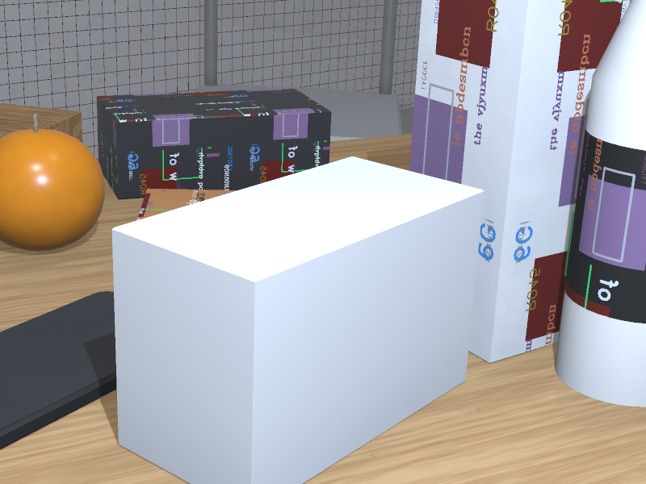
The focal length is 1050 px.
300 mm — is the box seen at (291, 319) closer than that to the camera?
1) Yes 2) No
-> 2
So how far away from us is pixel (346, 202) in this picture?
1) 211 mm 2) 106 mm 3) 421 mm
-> 3
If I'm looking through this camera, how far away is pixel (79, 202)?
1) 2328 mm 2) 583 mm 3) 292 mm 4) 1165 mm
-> 2
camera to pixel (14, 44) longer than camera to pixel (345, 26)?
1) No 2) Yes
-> 1
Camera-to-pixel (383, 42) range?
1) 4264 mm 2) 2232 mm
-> 2
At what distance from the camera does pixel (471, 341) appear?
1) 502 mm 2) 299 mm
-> 1
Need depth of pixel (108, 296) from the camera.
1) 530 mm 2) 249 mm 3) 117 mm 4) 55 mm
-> 1
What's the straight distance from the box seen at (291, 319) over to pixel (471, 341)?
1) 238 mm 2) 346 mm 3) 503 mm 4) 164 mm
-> 4
